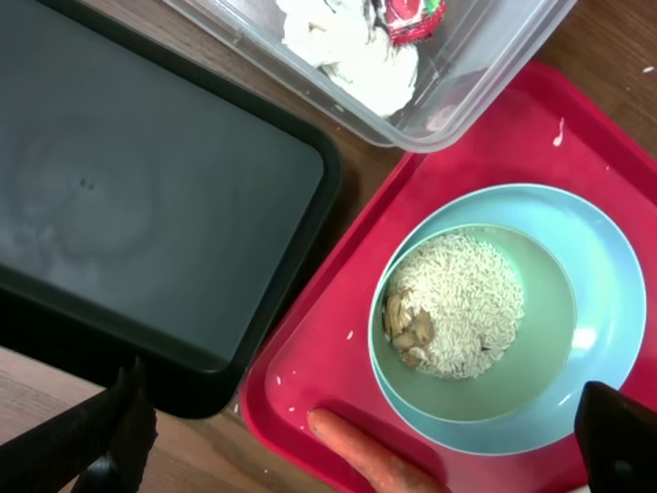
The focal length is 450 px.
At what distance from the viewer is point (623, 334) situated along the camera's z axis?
28.4cm

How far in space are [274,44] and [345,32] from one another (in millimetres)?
43

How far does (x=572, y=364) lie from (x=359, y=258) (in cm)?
17.0

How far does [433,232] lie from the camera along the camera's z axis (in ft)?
0.895

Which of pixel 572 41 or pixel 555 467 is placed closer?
pixel 572 41

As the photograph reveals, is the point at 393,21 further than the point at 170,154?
No

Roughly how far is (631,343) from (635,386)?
5.0cm

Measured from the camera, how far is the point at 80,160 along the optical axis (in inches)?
10.79

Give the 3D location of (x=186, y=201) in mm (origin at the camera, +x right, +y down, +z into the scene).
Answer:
(-86, -27, 278)

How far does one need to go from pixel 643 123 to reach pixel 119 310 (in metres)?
0.360

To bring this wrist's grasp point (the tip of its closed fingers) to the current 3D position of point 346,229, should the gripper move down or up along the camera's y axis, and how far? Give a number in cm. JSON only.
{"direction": "up", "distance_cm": 4.5}

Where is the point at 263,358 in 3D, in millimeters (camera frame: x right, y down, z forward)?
(-41, 72, 291)

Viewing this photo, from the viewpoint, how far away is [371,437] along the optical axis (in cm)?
31.2

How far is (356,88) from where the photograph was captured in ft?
0.790

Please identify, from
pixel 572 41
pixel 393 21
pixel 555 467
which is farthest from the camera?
pixel 555 467

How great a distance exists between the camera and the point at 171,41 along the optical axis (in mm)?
262

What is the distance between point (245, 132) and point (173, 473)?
0.241 meters

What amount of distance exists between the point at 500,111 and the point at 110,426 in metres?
0.264

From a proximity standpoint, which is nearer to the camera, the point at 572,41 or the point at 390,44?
the point at 390,44

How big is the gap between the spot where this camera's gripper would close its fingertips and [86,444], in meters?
0.051

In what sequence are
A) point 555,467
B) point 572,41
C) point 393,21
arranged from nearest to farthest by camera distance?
point 393,21 < point 572,41 < point 555,467

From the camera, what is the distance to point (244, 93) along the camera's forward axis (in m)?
0.266

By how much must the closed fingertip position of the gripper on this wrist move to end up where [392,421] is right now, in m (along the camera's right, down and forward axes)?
(0.038, 0.089, 0.215)

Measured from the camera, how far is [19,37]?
26.2cm

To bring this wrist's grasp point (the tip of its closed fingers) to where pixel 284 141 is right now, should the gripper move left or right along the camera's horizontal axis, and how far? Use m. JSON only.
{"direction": "left", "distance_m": 0.033}

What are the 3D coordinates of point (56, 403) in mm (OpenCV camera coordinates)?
(-180, 105, 309)

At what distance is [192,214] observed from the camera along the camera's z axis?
0.918 feet
